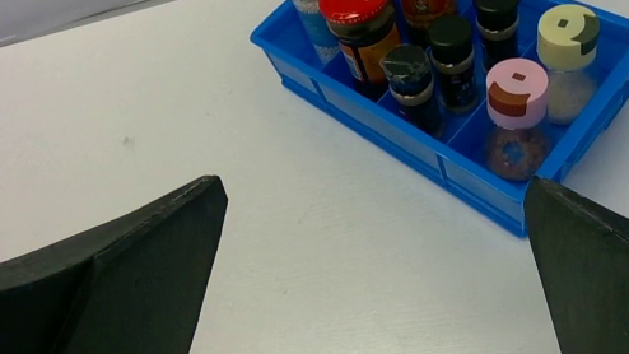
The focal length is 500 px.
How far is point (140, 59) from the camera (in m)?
0.70
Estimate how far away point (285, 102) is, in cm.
58.5
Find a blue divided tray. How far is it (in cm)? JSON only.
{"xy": [450, 159], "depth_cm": 39.1}
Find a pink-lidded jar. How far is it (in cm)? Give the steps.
Pixel: (516, 80)
Edges: (490, 119), (544, 119)
Size in pixels = 544 - 490 = 54 px
Real size ≈ 4.1 cm
Depth = focal length · real size / size in pixels = 500 · 4.1 / 54 = 38.0 cm
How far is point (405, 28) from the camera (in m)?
0.56
